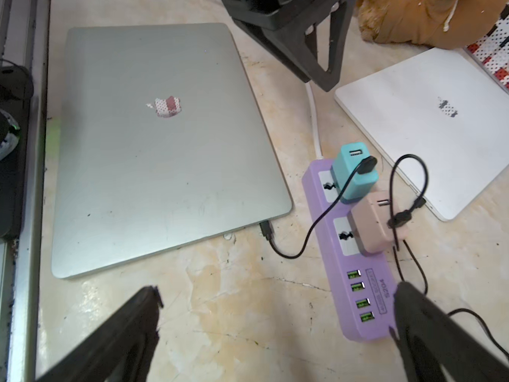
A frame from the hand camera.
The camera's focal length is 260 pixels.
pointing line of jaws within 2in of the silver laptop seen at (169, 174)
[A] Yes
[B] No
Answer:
B
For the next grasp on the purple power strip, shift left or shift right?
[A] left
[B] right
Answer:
B
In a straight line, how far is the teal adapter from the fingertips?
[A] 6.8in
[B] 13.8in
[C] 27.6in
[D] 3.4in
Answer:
A
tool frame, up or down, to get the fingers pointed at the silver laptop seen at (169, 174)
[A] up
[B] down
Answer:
B
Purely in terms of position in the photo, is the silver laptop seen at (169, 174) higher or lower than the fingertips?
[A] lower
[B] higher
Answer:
B
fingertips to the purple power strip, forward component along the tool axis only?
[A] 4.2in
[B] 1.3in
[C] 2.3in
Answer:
A
